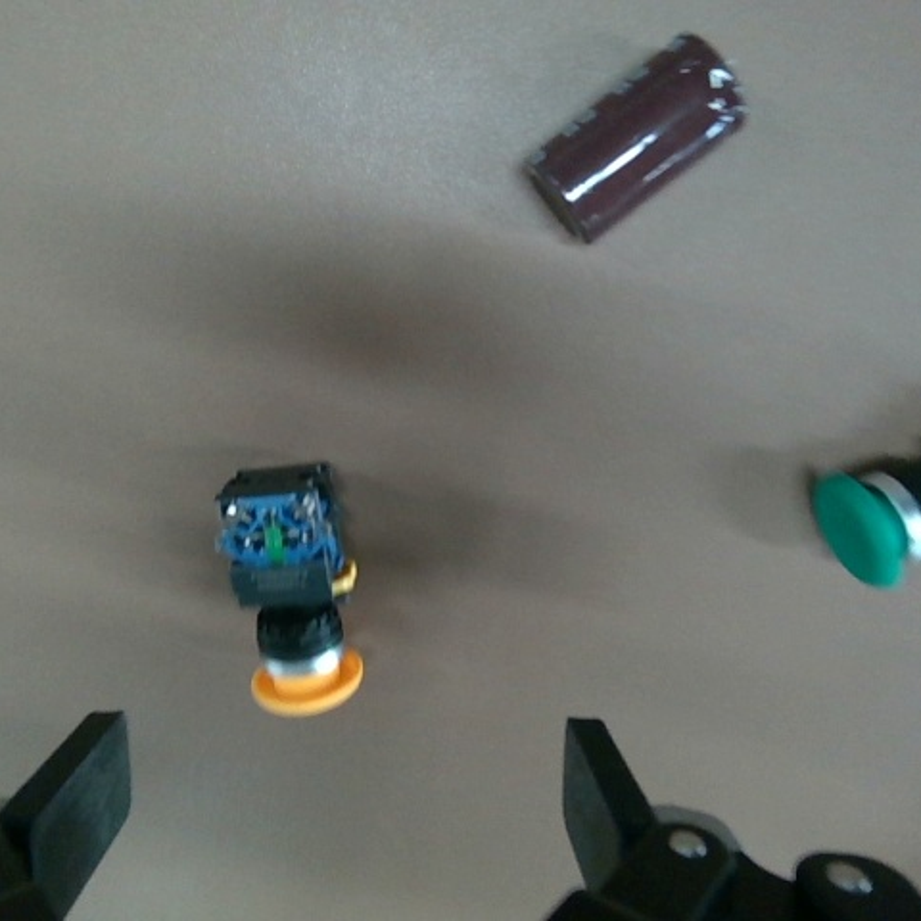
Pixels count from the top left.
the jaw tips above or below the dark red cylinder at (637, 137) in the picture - below
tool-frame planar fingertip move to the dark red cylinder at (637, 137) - right: 73 millimeters, up: 141 millimeters
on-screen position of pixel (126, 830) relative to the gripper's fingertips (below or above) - below
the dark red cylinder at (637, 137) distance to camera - 194 millimeters
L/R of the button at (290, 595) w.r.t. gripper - left
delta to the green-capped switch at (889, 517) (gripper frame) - right: 160 millimeters, up: 36 millimeters, forward: 64 millimeters
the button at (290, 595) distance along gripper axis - 78 millimeters
